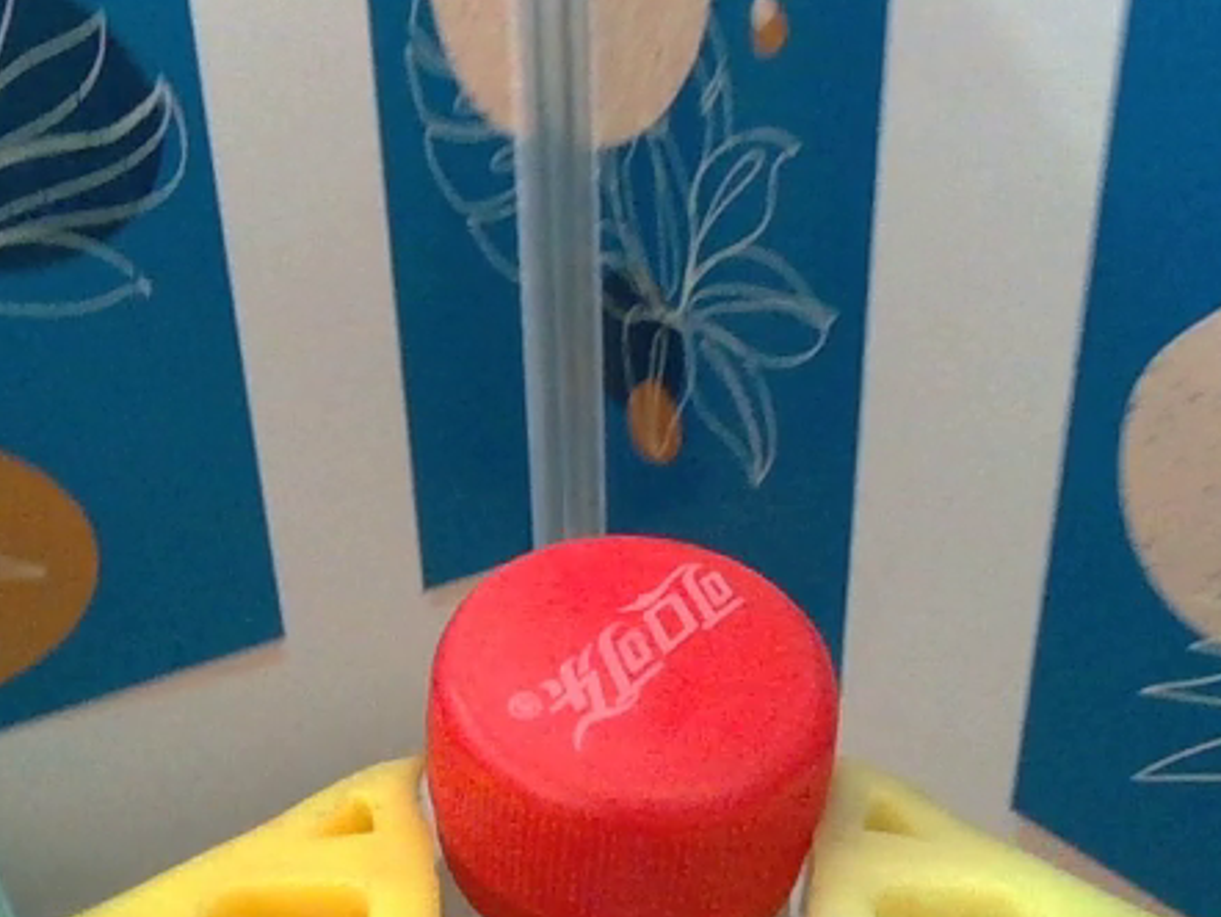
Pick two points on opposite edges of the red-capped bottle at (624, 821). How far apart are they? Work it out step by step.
True span ≈ 2.6 cm
Edges: (435, 821), (816, 821)
Apparent span = 816 - 435 = 381 px
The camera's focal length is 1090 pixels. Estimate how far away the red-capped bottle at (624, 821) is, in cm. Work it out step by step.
Distance from the camera = focal length * true span / apparent span = 1090 * 2.6 / 381 = 7.4 cm
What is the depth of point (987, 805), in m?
0.596
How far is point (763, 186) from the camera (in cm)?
62.9
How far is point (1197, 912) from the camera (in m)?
0.503
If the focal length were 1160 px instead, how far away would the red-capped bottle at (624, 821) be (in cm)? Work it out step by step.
Distance from the camera = focal length * true span / apparent span = 1160 * 2.6 / 381 = 7.9 cm
